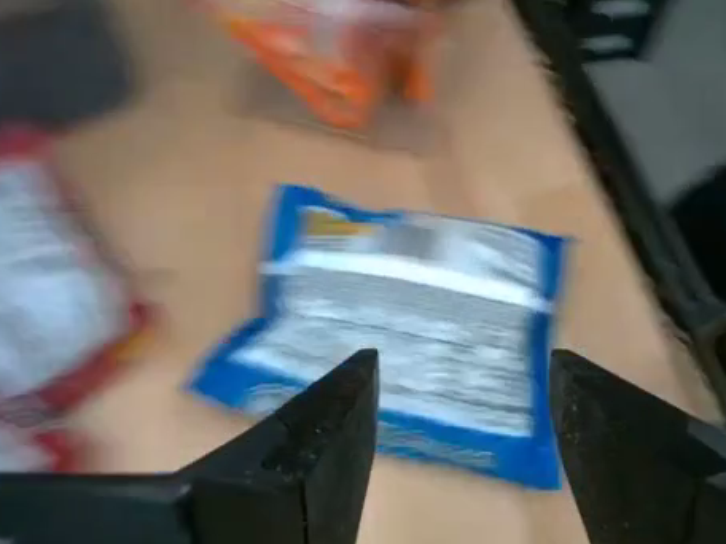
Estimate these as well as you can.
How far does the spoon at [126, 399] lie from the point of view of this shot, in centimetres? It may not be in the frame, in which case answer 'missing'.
missing
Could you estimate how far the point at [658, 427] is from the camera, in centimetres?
About 6.7 centimeters.
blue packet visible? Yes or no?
Yes.
